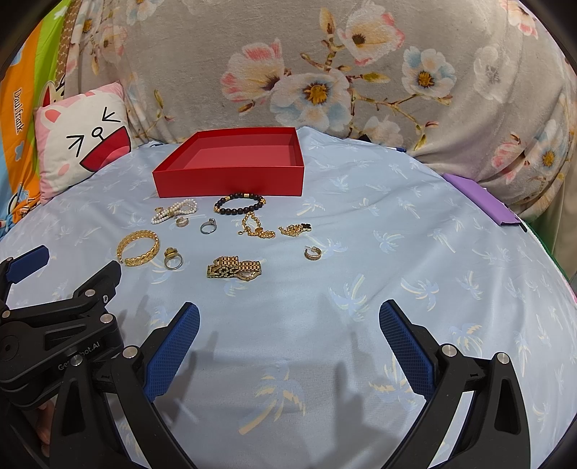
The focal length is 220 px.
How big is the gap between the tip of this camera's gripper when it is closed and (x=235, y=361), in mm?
61

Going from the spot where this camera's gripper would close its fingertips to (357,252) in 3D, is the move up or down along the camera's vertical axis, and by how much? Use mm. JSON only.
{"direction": "up", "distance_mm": 26}

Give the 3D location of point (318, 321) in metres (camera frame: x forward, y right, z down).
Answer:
(0.169, 0.023, 0.062)

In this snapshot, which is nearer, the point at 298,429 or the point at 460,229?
the point at 298,429

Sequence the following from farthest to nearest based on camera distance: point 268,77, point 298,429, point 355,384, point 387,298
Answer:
point 268,77 → point 387,298 → point 355,384 → point 298,429

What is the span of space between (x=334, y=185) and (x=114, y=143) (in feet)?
2.086

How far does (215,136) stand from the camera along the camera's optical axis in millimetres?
480

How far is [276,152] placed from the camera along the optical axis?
47.2 centimetres

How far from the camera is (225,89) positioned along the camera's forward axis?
497mm

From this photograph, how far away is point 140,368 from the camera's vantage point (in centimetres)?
5.8

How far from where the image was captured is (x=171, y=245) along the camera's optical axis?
0.232 m

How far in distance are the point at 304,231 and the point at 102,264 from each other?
9.93 inches

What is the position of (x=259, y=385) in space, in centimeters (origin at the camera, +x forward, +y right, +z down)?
(12.5, -2.0, 9.4)

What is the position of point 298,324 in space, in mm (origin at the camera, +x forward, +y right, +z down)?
(167, 7, 64)

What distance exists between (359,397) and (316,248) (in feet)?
0.511

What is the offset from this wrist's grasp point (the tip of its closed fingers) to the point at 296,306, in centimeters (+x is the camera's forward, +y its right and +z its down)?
(5.1, 0.5, 1.6)

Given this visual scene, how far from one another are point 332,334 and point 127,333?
0.558ft

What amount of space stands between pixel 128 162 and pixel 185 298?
1.702 feet

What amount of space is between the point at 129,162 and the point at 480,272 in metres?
0.773

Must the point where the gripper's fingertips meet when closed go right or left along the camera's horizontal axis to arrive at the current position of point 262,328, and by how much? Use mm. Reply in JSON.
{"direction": "left", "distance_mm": 22}

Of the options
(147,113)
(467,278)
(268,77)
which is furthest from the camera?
(147,113)

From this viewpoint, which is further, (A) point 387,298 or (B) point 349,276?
(B) point 349,276

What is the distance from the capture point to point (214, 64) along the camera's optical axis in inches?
17.08

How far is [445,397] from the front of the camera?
0.041 meters

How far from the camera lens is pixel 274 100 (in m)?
0.525

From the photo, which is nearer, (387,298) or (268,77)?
(387,298)

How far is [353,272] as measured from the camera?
215mm
